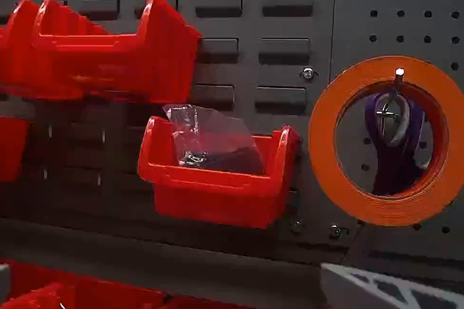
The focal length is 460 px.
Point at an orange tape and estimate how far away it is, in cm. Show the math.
Position in the image: (426, 86)
Edges: (391, 56), (391, 225)
Apparent size = 225 - 56 = 169 px
Physical size: about 11.5 cm
Depth = focal length * physical size / apparent size = 460 * 11.5 / 169 = 31.3 cm
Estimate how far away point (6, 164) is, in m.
0.533
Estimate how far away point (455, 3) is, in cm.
41.7
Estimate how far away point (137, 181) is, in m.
0.512
